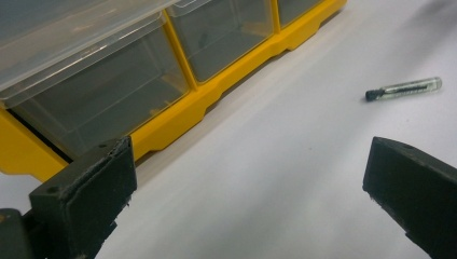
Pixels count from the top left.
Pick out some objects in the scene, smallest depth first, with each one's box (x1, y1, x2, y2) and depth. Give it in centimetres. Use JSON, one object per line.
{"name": "small glass vial", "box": [365, 77, 442, 101], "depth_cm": 18.0}
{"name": "yellow drawer organizer", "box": [0, 0, 346, 181], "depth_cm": 20.1}

